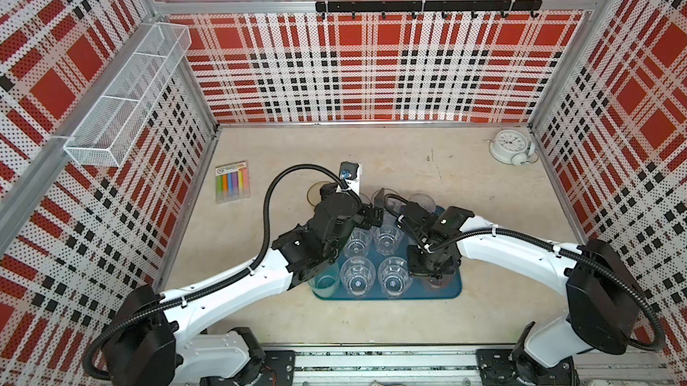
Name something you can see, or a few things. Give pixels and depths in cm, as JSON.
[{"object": "white alarm clock", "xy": [509, 146], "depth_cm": 111.3}]
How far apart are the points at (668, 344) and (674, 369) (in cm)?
4.8
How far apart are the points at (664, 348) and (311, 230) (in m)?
0.83
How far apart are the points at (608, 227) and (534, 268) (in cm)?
60.2
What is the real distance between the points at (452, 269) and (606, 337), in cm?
32.5
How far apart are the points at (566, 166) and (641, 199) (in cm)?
29.8
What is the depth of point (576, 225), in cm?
102.7
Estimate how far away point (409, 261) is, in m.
0.74
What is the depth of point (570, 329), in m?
0.50
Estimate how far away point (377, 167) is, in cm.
110.5
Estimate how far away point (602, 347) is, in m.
0.46
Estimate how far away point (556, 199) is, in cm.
103.6
